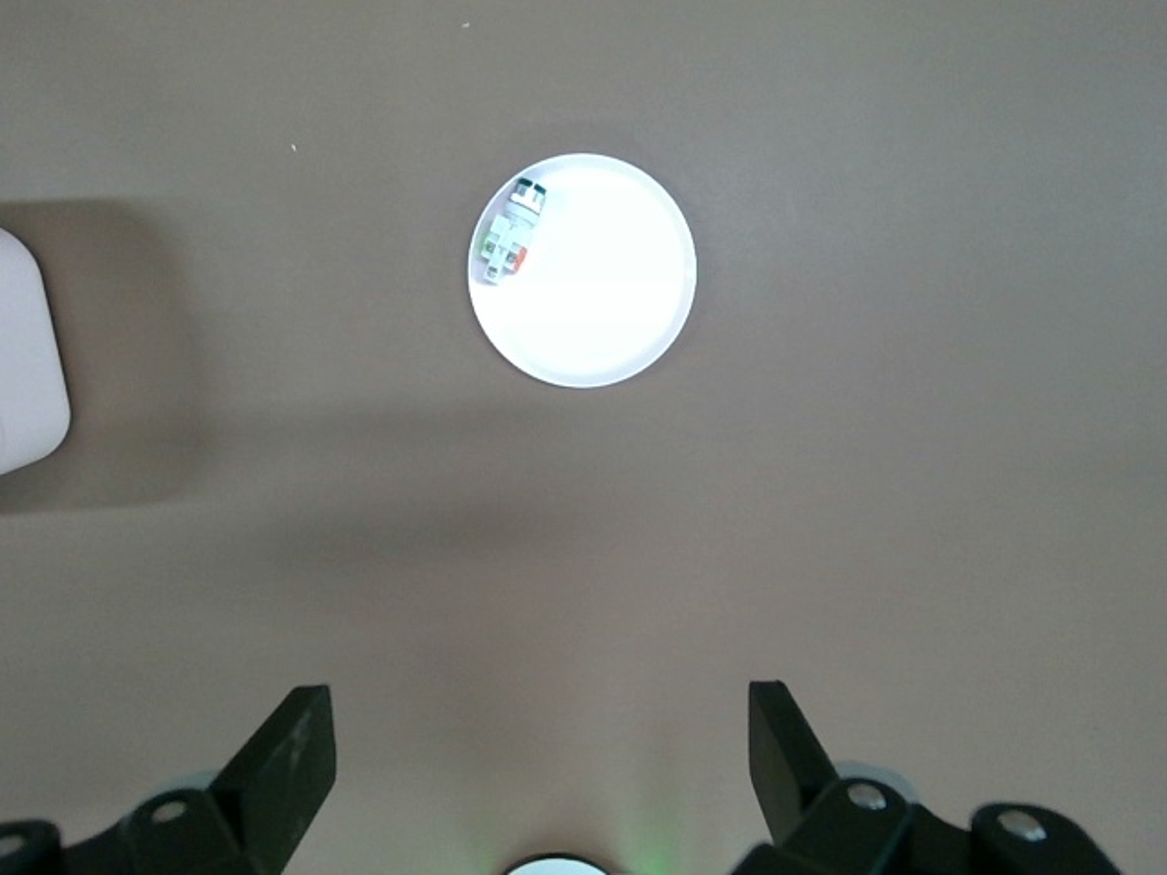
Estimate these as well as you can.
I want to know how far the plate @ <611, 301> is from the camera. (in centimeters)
58.7
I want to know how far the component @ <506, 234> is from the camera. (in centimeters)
54.3
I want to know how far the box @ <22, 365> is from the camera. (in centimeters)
54.3
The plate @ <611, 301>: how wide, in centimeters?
18.6
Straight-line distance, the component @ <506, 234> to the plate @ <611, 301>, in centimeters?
10.4
